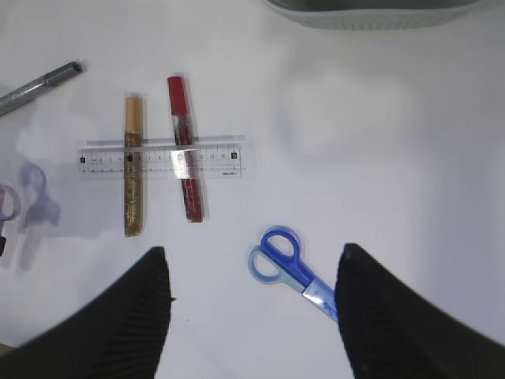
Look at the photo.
> Distance and direction, both horizontal and vertical, from the gripper's aim to the green basket at <371, 14>, in mm?
Right 68 mm; up 65 mm
> How far forward, along the gripper's axis, is the silver pen at <39, 88> from the tips of the jaws, in mm?
285 mm
> What is the depth gap between the gripper fingertips and the green basket at <371, 14>, along the approach direction only, in mm?
126 mm
> What is the remaining forward travel for the fingers to reach the gold glue tube at <132, 169>, in mm?
233 mm
> What's the distance between the gripper's fingertips and the red glue tube at <192, 200>, in mm?
232 mm
